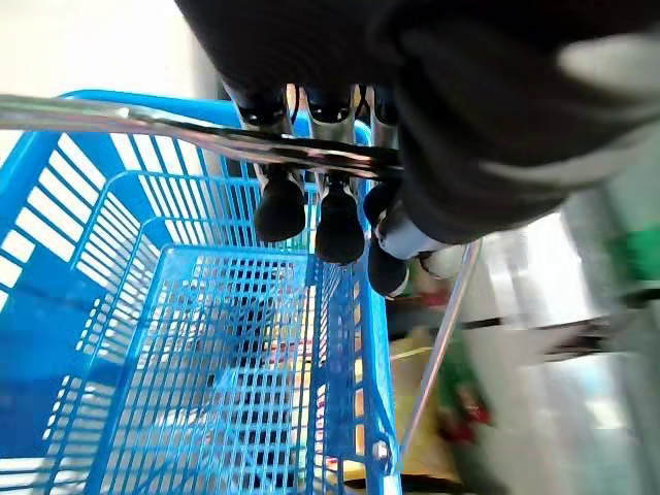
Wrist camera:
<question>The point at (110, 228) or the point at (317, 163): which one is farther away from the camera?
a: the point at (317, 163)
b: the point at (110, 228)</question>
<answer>b</answer>
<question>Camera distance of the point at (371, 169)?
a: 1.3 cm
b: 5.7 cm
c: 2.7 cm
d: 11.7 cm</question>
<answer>d</answer>
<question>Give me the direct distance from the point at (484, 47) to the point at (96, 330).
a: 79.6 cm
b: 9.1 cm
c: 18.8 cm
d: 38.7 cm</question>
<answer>d</answer>
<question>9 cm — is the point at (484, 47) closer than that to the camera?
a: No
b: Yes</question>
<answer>b</answer>
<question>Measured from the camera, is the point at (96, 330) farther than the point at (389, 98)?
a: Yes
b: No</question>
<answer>a</answer>
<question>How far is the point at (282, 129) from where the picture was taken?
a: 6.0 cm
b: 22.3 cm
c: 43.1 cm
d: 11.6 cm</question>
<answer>d</answer>
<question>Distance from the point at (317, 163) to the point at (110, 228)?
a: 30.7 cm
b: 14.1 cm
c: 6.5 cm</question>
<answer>a</answer>
